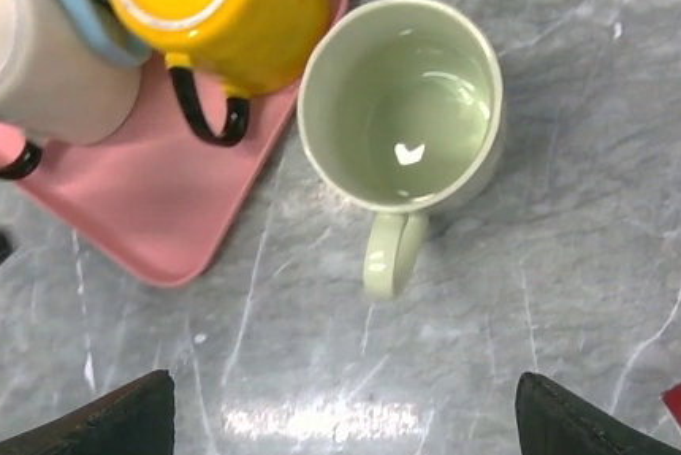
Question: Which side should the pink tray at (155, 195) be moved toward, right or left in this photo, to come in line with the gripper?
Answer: right

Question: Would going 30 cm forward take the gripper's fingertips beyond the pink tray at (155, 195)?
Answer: Yes

